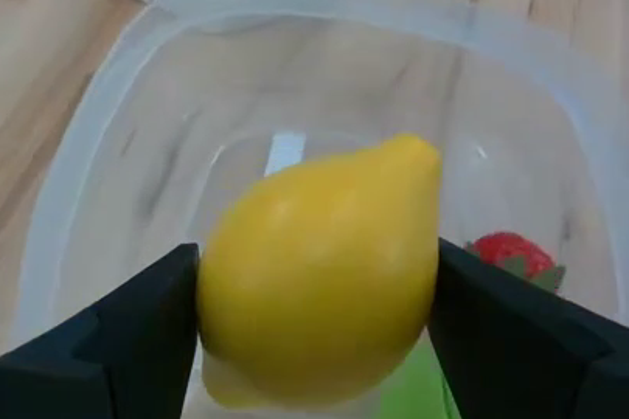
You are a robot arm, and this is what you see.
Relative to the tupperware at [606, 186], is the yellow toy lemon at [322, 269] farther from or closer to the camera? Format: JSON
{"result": "closer"}
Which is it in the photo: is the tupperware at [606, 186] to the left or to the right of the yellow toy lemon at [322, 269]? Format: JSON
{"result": "right"}
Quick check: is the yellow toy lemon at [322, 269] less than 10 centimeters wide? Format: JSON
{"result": true}
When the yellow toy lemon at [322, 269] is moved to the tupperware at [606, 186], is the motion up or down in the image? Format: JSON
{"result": "up"}
